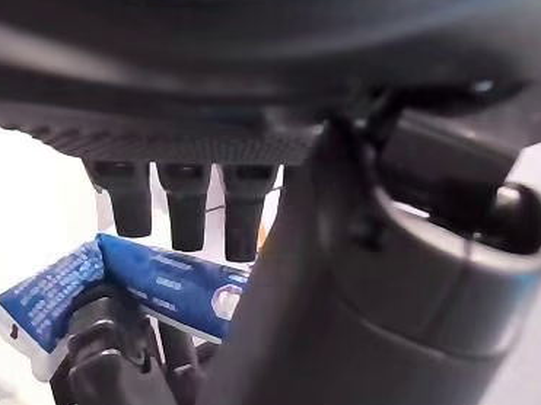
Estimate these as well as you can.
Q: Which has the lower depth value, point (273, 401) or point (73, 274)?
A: Point (273, 401)
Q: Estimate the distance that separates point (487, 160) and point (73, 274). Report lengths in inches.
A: 4.8 inches
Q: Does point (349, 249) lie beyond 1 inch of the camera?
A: Yes
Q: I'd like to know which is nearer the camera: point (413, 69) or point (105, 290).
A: Point (413, 69)
